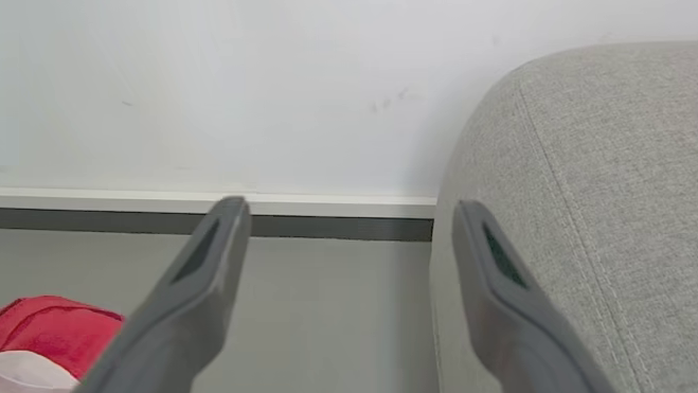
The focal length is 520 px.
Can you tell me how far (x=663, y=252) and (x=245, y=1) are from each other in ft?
1.389

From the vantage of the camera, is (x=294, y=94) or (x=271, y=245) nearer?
(x=294, y=94)

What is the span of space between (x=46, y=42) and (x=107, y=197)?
0.670 ft

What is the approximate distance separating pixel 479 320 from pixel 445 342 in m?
0.312

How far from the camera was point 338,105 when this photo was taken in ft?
1.847

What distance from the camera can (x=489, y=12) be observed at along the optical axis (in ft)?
1.600

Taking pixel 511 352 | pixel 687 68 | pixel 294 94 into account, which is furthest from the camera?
pixel 294 94

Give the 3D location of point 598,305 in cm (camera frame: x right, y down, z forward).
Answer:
(10.5, 4.6, 21.4)

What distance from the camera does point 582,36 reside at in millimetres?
498

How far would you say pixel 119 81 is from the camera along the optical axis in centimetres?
55.7

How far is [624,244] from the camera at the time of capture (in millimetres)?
226

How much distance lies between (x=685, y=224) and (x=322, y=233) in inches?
19.69

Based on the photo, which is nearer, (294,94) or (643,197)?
(643,197)

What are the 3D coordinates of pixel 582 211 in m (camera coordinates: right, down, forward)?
(0.114, 0.007, 0.251)

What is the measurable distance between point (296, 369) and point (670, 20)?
1.701 ft

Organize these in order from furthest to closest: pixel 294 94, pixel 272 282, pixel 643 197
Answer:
1. pixel 272 282
2. pixel 294 94
3. pixel 643 197

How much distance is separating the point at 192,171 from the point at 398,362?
1.097 ft

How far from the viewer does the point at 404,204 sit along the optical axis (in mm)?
642

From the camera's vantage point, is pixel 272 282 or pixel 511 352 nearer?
pixel 511 352

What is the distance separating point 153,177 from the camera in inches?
25.32

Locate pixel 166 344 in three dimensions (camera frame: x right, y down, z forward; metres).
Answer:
(-0.027, 0.022, 0.076)

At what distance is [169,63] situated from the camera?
540 millimetres

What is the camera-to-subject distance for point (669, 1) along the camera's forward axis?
18.51 inches
